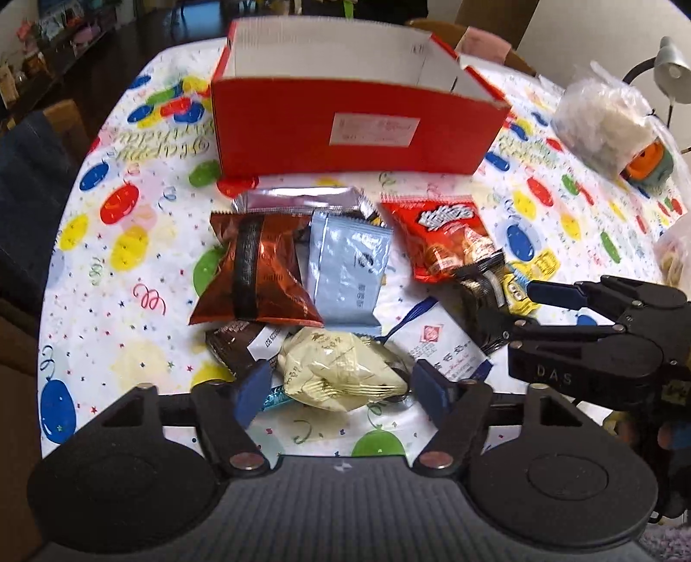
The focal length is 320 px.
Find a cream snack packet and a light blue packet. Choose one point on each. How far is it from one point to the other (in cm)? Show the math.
Cream snack packet: at (332, 371), depth ≈ 16.2 cm
Light blue packet: at (349, 250), depth ≈ 23.2 cm
Difference across the image ≈ 7.0 cm
Depth difference = 23.2 - 16.2 = 7.0 cm
Total distance = √(difference across the image² + depth difference²) = √(7.0² + 7.0²) = 9.9 cm
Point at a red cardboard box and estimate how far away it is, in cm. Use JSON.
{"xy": [308, 94], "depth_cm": 22.1}
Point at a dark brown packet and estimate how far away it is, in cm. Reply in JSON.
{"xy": [255, 283], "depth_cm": 19.5}
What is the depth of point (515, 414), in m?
0.081
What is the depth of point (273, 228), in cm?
20.7
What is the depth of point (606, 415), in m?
0.230
